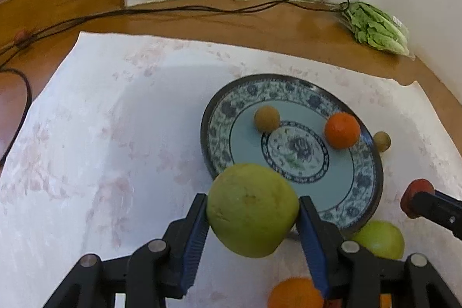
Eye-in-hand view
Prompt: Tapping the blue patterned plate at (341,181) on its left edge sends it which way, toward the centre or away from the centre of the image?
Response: away from the centre

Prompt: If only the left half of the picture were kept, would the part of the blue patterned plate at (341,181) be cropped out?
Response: yes

